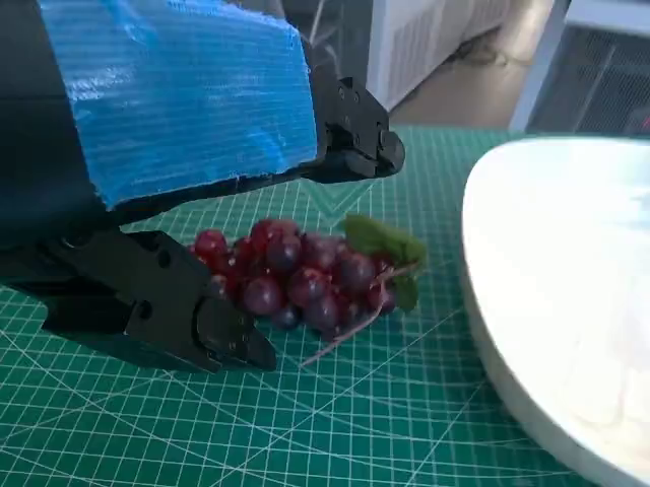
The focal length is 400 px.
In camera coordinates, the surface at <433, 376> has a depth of 206mm.
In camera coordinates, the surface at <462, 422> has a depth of 189mm.
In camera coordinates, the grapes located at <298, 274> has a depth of 185mm.
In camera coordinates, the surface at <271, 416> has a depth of 192mm.
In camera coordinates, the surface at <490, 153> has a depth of 248mm.
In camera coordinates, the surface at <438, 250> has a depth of 272mm.
